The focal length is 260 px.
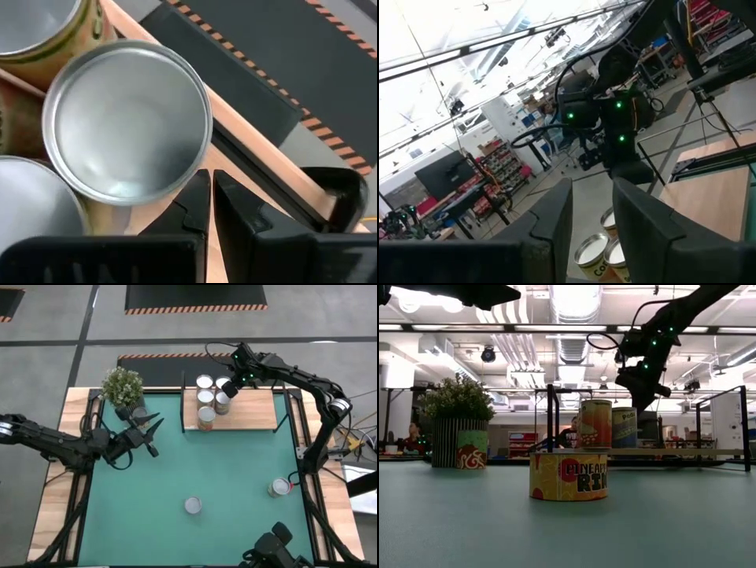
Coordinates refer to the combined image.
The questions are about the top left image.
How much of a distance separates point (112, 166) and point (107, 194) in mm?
13

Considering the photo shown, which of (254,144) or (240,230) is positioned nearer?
(240,230)

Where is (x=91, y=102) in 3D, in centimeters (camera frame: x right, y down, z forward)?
(-4.5, -1.8, 12.0)

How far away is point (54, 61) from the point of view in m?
0.13

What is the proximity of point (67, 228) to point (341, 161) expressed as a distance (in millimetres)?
1339

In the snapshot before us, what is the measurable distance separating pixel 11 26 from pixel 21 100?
0.04m

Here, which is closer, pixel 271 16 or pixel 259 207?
pixel 259 207

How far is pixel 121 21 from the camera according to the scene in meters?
0.24

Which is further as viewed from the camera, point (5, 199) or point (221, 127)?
point (221, 127)

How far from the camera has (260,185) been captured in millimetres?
227

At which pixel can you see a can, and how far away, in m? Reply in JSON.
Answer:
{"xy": [129, 122], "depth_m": 0.121}

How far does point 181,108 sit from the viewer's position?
124 mm

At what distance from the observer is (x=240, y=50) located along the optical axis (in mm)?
1259

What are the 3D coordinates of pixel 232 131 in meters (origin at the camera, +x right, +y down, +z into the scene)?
(0.041, -0.010, 0.242)

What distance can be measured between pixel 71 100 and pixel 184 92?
5.2 cm

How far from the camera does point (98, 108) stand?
0.12 m

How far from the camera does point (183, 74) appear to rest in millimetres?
124

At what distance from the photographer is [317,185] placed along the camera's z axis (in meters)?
0.26
